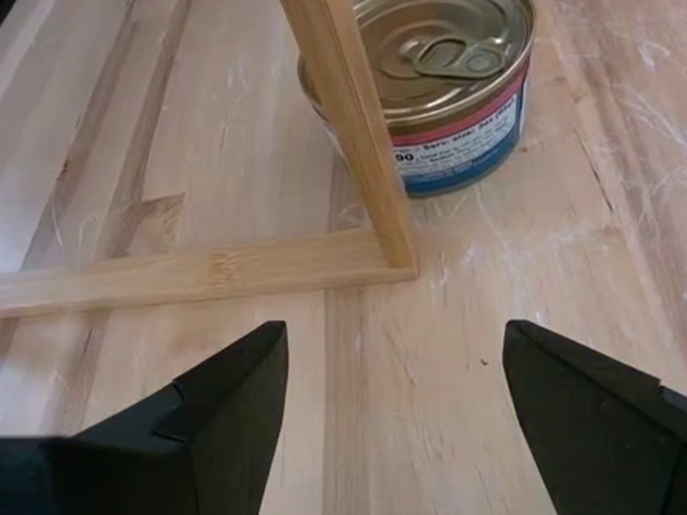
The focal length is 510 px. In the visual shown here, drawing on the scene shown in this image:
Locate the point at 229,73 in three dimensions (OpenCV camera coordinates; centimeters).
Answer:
(-6.7, -10.8, 29.7)

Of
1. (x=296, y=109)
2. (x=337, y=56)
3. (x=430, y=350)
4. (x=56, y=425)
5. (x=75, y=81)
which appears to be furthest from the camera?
(x=75, y=81)

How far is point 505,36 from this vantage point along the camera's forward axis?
0.588ft

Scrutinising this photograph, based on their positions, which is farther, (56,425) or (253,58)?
(253,58)

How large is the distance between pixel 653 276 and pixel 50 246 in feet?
0.887

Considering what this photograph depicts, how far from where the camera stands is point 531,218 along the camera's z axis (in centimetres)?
18.7

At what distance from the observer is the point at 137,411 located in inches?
2.70

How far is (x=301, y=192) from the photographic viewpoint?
22.8 centimetres

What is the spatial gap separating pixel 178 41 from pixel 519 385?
12.80 inches

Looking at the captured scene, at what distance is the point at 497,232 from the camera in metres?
0.188

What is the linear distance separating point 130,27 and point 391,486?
36.4 centimetres

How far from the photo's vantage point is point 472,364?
0.539 feet

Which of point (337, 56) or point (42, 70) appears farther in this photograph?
point (42, 70)

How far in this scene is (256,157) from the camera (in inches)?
9.83

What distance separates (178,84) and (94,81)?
0.254 feet

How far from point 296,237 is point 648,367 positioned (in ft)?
0.430

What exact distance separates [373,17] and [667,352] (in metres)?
0.158

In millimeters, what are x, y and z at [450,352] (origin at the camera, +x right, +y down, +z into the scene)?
(36, 32, 168)

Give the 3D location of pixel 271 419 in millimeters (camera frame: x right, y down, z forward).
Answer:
(-13, 30, 93)

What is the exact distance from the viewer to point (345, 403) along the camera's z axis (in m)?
0.169

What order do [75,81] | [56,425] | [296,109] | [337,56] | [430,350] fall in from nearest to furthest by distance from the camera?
[337,56]
[430,350]
[56,425]
[296,109]
[75,81]

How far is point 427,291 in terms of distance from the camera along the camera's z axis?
0.183 metres

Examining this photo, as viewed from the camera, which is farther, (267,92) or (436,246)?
(267,92)
